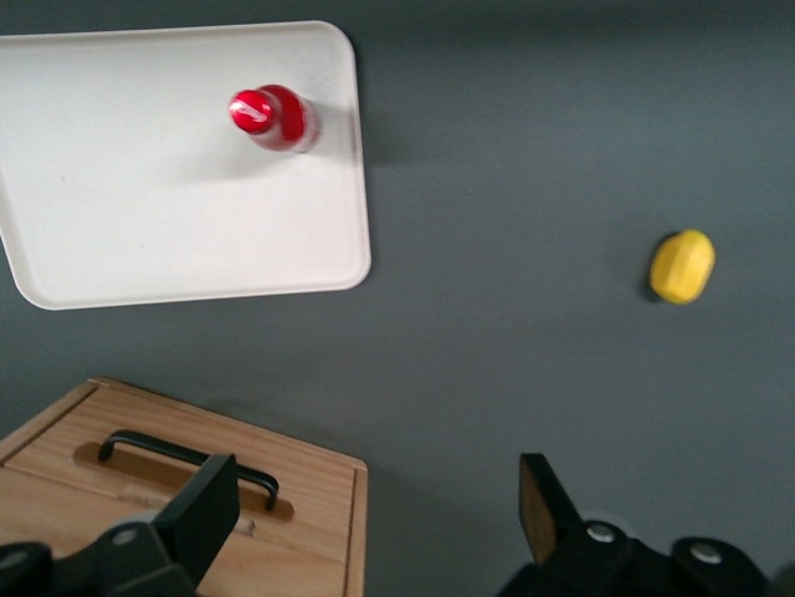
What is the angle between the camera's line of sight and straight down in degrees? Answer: ~17 degrees
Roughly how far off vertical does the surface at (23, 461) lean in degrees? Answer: ~0 degrees
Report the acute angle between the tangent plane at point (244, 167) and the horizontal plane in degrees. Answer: ~0 degrees
